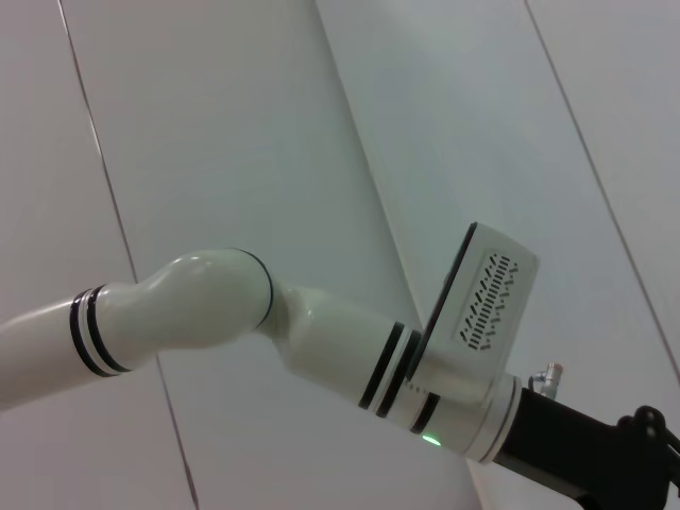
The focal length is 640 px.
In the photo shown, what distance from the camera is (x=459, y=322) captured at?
0.36 m

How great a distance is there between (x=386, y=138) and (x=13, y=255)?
54.7 centimetres

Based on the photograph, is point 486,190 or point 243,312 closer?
point 243,312

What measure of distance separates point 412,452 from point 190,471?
1.062 feet

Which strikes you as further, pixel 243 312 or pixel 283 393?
pixel 283 393

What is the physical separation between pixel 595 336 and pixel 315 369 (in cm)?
41.2

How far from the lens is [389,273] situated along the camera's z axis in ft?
3.41

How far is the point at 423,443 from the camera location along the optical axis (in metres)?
0.96

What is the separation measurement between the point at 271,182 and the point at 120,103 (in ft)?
0.79

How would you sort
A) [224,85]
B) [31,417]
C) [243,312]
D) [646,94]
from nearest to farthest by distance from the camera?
[243,312], [646,94], [31,417], [224,85]

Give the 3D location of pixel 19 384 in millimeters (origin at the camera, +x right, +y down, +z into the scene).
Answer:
(-203, 79, 402)

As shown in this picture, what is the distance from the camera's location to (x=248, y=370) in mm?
903

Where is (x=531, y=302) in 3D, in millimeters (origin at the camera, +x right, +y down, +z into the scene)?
(219, 54, 765)

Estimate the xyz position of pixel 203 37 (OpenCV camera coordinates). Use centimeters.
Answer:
(-22.3, -34.0, 100.6)

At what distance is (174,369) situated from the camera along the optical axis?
34.04 inches

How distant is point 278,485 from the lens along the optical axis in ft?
2.88

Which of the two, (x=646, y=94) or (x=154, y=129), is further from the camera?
(x=154, y=129)

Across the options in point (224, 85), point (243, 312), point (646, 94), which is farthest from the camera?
point (224, 85)

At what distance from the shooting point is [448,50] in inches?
32.32

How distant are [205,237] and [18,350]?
0.54 m

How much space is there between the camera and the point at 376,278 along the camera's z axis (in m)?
1.03

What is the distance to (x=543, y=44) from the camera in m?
0.67

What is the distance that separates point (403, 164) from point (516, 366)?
344 millimetres
